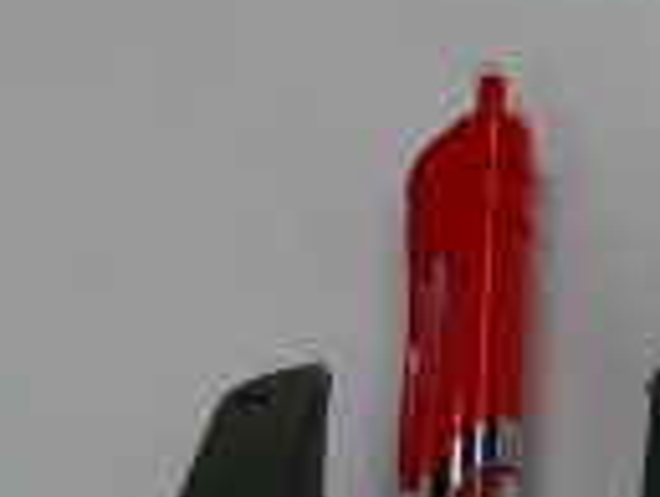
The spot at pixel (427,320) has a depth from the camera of 0.133m.
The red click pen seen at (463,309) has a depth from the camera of 0.131m.
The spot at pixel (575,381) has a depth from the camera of 0.133m.
